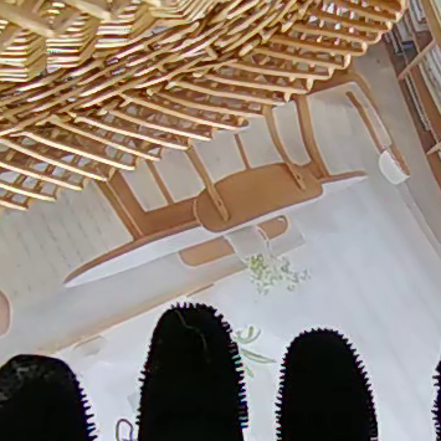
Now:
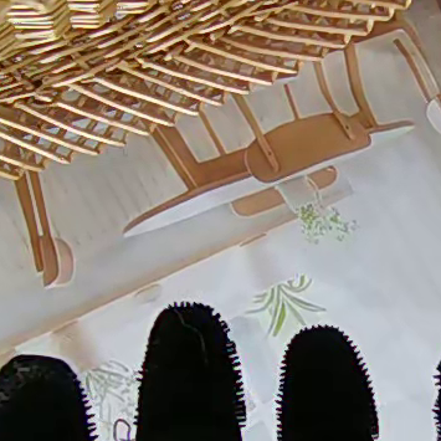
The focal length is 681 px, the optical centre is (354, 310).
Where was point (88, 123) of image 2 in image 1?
[17, 177]
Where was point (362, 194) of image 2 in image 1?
[313, 244]
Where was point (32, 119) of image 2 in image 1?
out of view
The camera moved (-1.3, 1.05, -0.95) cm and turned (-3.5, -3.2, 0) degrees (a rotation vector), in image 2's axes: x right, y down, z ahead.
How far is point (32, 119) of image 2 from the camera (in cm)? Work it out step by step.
In image 1: out of view, so can't triangulate
Estimated depth ≈ 36.7 cm
